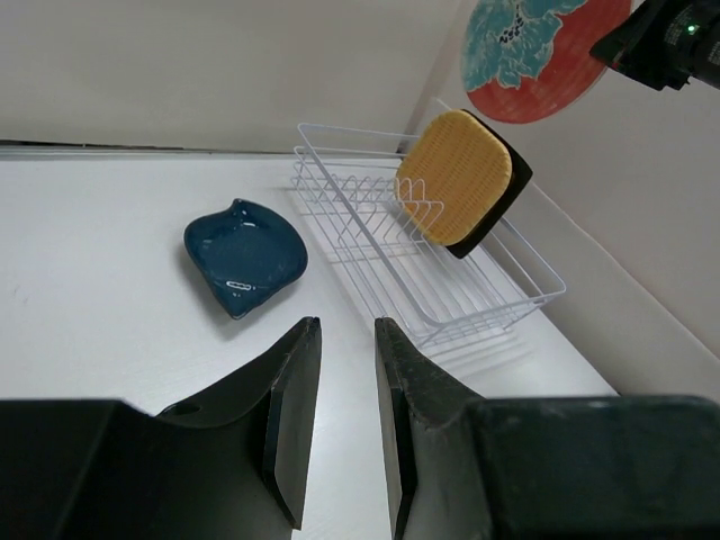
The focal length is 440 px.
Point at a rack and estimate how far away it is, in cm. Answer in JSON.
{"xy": [451, 303], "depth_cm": 72.3}
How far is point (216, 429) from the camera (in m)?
0.050
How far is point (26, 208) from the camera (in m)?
0.514
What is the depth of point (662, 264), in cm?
70.1
